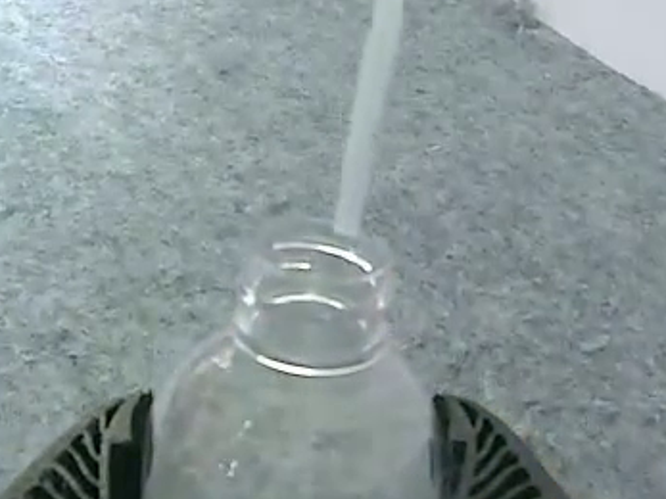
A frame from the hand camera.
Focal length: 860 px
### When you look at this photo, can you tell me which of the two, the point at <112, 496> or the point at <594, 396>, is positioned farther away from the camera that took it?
The point at <594, 396> lies farther out.

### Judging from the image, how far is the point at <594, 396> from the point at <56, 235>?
Straight line: 21.0 centimetres.

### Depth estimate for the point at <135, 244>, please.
It's about 33.3 centimetres away.

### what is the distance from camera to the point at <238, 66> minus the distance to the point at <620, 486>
14.5 centimetres behind.

